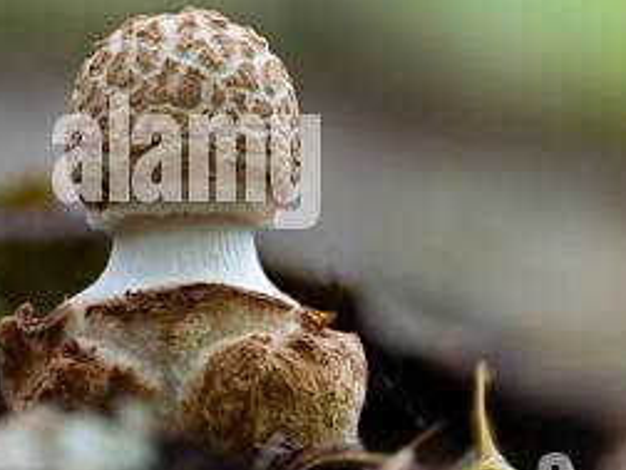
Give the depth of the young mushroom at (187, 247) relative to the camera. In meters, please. 0.265 m
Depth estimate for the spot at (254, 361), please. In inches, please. 9.9 in
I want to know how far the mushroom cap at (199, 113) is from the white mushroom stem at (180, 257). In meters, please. 0.020 m
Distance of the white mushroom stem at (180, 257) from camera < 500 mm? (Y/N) Y
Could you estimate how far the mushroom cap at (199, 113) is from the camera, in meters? 0.254 m
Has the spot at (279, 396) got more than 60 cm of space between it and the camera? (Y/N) N
